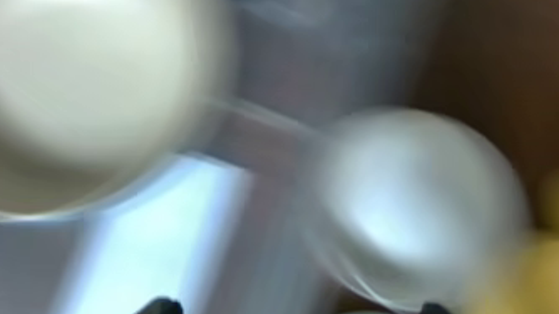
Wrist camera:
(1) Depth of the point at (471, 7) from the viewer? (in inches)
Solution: ~16.0 inches
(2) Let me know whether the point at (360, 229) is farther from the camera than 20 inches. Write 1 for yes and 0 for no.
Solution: 0
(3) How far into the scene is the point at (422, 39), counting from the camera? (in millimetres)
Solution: ~397 millimetres
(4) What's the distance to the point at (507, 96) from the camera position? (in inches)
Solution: ~15.6 inches
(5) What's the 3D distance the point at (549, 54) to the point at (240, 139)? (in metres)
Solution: ~0.247 metres
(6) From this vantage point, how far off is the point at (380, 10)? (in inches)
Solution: ~15.6 inches
